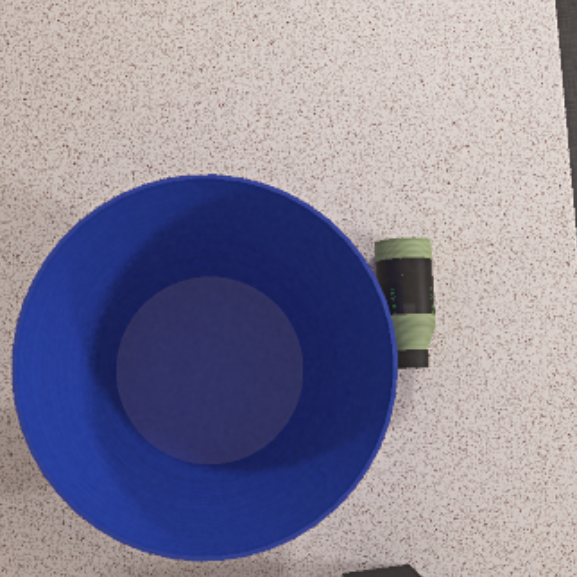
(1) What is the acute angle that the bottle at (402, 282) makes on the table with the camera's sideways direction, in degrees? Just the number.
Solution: 88
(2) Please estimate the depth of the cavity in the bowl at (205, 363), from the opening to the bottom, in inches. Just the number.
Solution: 5
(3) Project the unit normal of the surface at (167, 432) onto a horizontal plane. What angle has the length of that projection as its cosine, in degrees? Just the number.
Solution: 90
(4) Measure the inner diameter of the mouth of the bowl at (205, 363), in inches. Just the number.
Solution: 9
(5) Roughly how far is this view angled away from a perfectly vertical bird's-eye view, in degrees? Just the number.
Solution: 7
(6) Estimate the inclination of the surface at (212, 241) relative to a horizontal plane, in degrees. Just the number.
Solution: 66
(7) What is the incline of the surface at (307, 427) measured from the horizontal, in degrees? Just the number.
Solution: 65
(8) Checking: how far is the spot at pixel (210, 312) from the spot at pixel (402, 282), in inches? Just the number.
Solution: 6
